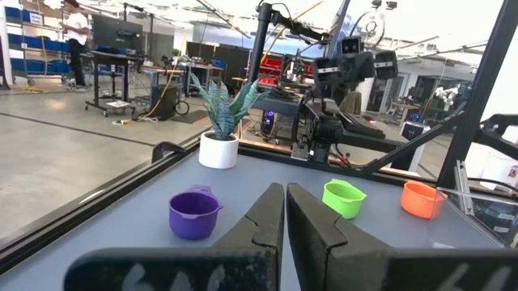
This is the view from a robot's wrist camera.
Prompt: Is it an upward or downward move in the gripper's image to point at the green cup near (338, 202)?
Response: Down.

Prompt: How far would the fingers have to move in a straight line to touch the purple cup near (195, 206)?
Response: Approximately 333 mm.

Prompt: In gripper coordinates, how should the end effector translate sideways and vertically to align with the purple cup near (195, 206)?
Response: Left by 115 mm, down by 173 mm.

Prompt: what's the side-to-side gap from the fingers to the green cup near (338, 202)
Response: Right by 132 mm.

